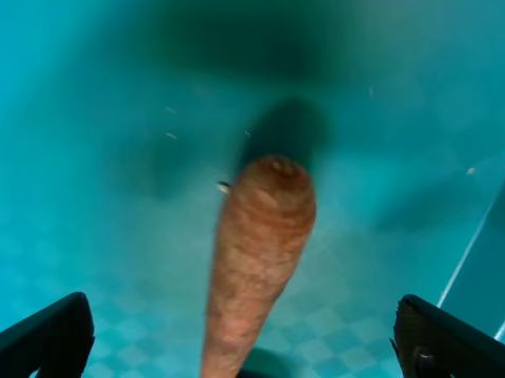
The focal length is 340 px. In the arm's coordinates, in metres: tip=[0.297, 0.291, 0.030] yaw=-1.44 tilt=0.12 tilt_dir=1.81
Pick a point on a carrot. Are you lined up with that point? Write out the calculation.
Carrot: pixel (267, 218)
Spot straight below the gripper: (244, 296)
Offset right in the image: about 0.007 m
Offset up in the image: about 0.028 m
Image right, in the arm's axes = (cos(yaw), sin(yaw)) = (cos(-1.44), sin(-1.44)) = (0.130, -0.991)
Image up, in the arm's axes = (-sin(yaw), cos(yaw)) = (0.991, 0.130)
Move = offset right * image right + offset up * image up = 0.007 * (0.130, -0.991) + 0.028 * (0.991, 0.130) = (0.029, -0.003) m
New position = tip + move = (0.297, 0.291) + (0.029, -0.003) = (0.326, 0.288) m
Distance to move = sqrt(0.029^2 + (-0.003)^2) = 0.029 m
Lined up (within 0.02 m)? 0.029 >= 0.02, so no
